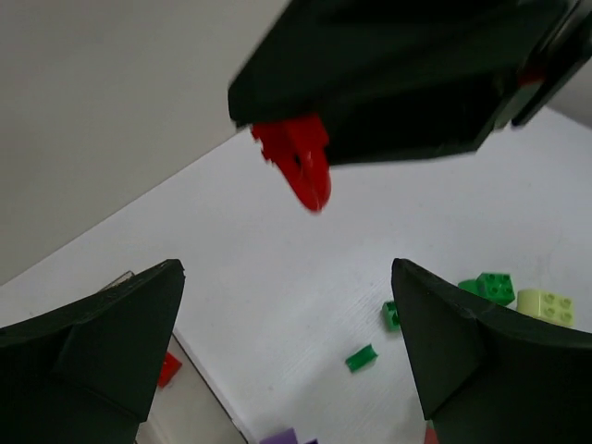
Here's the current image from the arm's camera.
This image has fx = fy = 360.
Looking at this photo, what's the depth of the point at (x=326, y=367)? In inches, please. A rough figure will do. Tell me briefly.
I'd say 16 inches.
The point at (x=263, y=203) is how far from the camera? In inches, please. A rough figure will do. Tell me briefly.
The point at (x=263, y=203) sits about 21 inches away.
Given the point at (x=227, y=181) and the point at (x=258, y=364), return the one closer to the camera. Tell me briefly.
Pretty sure it's the point at (x=258, y=364).
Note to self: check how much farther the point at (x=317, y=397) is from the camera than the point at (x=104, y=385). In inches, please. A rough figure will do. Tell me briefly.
The gap is 12 inches.
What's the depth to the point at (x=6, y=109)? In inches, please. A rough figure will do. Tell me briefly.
Estimated at 13 inches.
